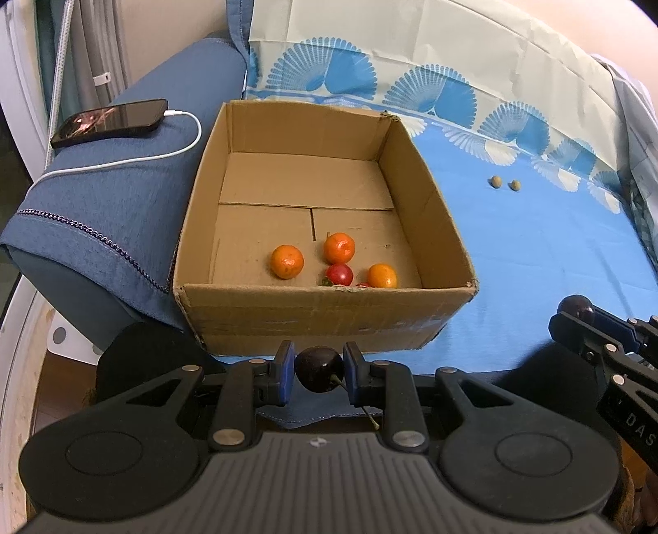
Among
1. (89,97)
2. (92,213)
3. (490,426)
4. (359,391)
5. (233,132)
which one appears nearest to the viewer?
(490,426)

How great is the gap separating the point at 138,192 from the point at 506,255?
57.3 centimetres

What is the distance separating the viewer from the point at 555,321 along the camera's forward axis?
0.146 meters

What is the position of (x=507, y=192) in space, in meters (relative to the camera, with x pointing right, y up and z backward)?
(0.437, 0.192, -0.603)

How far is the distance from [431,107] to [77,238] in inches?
32.36

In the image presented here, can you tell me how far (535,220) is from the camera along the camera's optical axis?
1.856 feet

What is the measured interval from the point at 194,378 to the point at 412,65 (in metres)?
0.815

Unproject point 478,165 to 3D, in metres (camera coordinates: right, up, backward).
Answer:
(0.385, 0.265, -0.641)

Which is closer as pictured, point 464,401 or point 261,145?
point 464,401

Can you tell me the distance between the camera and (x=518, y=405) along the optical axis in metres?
0.064

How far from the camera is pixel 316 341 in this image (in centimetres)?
32.0

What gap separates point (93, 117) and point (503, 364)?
661mm

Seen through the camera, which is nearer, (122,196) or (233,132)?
(122,196)

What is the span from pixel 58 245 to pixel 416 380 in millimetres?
292

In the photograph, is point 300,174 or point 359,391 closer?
point 359,391

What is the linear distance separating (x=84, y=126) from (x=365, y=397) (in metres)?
0.432

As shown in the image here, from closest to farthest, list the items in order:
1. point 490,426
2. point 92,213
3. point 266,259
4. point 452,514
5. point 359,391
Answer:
point 452,514, point 490,426, point 359,391, point 92,213, point 266,259

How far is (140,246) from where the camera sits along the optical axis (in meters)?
0.267

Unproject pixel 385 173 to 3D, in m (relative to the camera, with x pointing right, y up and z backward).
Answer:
(0.112, 0.176, -0.505)

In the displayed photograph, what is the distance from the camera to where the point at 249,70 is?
2.014 ft

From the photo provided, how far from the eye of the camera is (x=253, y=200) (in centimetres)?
43.4

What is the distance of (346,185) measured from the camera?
0.483 meters

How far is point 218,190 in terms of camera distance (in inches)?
16.01
